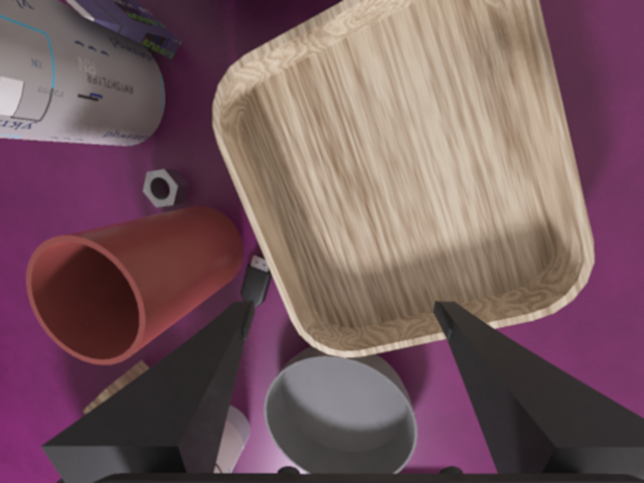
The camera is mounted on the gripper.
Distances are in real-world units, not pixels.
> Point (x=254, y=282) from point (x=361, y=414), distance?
0.138 metres
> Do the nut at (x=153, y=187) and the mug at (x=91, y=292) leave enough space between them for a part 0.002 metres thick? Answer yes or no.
Yes
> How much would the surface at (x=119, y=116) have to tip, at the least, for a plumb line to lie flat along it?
0°
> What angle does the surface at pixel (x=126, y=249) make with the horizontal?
90°
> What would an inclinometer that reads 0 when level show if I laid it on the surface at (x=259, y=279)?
0°
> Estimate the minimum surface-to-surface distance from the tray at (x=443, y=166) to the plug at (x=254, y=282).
0.012 metres
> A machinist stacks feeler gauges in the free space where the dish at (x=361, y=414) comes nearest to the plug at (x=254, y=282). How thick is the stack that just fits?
0.048 metres
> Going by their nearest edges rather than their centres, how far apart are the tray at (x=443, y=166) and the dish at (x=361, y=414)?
0.007 metres
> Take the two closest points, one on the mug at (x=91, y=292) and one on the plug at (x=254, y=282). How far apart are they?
0.006 metres
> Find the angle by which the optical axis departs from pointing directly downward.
18°
